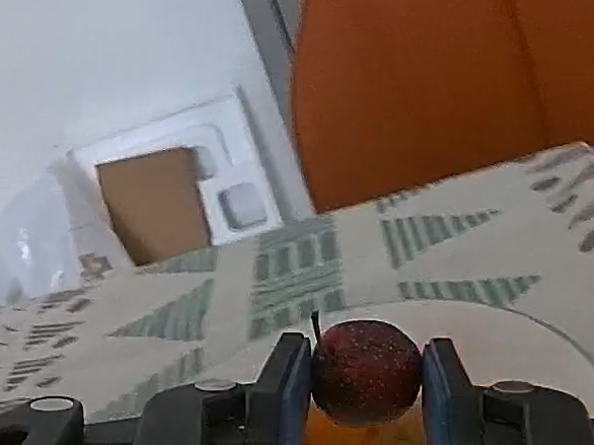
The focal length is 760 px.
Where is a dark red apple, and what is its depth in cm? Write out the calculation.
Location: (369, 369)
Opposite edges: (366, 320), (366, 426)
Size in the image = 426 - 320 = 106 px
Real size ≈ 1.8 cm
Distance = focal length * real size / size in the image = 760 * 1.8 / 106 = 12.9 cm
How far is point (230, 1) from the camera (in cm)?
163.6
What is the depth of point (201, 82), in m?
1.703
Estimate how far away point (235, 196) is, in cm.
177.7
